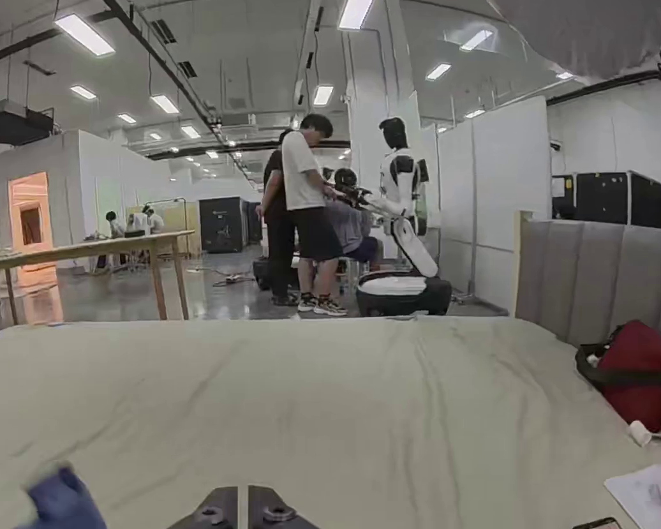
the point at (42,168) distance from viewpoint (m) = 5.71
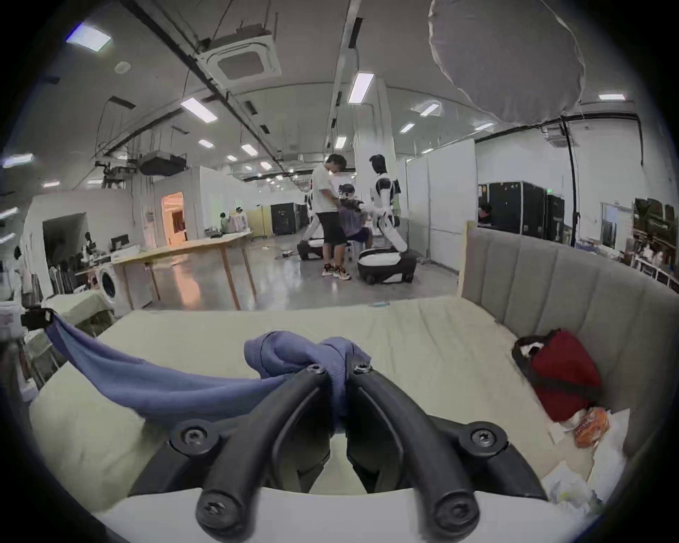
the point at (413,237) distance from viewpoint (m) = 3.49
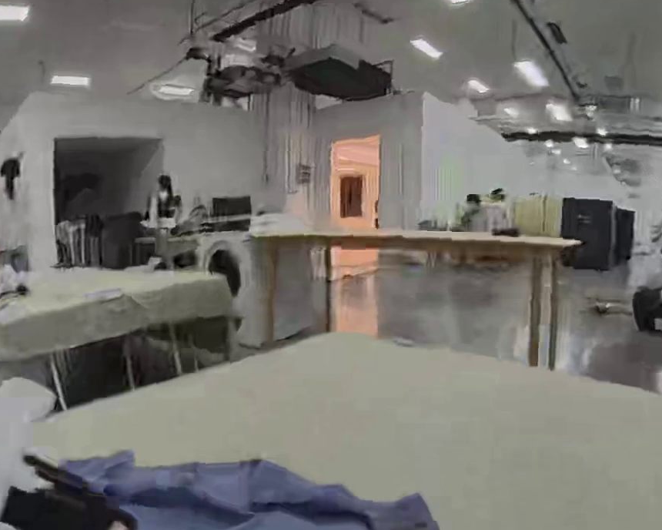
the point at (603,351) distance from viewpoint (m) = 2.52
